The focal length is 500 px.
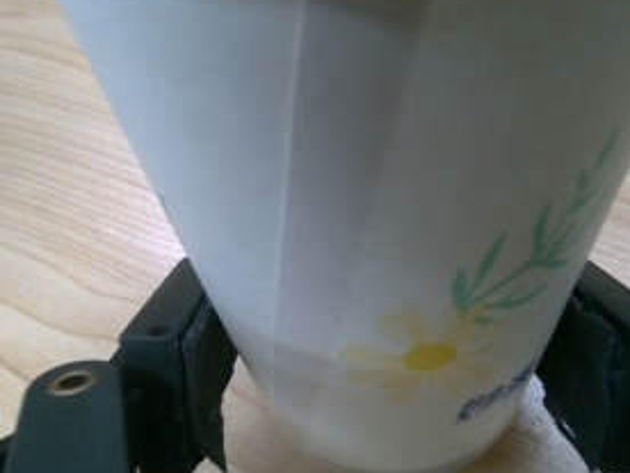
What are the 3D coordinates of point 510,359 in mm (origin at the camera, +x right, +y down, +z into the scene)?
(26, 16, 65)

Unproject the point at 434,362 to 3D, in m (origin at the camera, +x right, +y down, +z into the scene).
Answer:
(0.015, 0.015, 0.060)

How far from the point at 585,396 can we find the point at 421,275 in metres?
0.045

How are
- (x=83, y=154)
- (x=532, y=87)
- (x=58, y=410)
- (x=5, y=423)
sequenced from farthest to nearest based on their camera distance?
(x=83, y=154) → (x=5, y=423) → (x=58, y=410) → (x=532, y=87)

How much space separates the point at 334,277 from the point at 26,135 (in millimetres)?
178

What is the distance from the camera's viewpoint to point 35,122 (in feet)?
0.626

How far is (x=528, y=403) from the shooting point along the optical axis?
0.105 m

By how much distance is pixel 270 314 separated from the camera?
6.0 cm

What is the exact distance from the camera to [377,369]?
62 millimetres

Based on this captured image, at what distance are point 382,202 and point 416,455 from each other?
5.3 centimetres

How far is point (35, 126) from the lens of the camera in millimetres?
189

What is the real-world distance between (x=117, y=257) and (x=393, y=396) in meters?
0.108

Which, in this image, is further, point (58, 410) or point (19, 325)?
point (19, 325)

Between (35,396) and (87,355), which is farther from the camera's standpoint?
(87,355)

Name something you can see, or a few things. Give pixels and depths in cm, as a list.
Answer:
- white paper cup (391,197): 4.3 cm

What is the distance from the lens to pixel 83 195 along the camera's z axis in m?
0.165

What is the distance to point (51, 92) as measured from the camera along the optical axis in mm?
200

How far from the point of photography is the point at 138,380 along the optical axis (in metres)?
0.069
